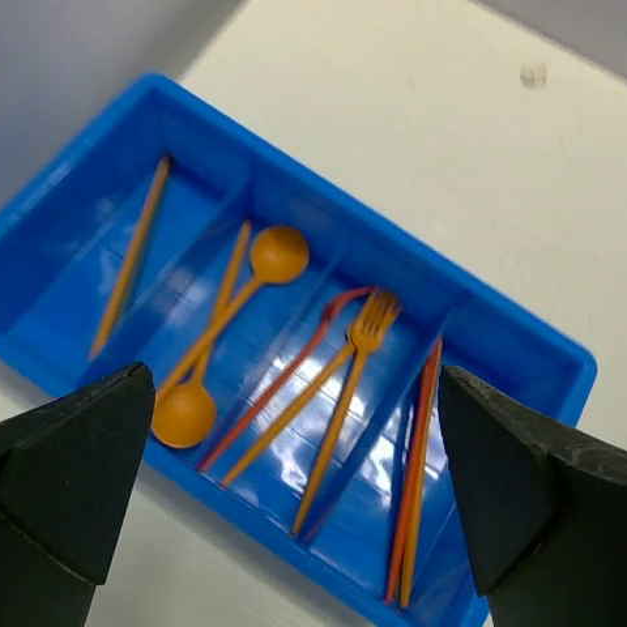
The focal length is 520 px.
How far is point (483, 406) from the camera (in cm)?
10.8
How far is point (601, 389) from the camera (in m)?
0.40
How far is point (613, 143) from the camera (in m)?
0.47
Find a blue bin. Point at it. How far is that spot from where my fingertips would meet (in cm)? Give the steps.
Where the fingertips would meet: at (293, 376), depth ≈ 14.9 cm
Blue bin: at (26, 288), depth ≈ 33.9 cm
Forward = object depth − fingertip depth = 33.9 − 14.9 = 19.0 cm
Right of the fingertips ≈ -18.4 cm
Down from the fingertips ≈ -3.7 cm
Straight-line distance = √(forward² + right² + down²) = √(19.0² + (-18.4)² + (-3.7)²) = 26.7 cm
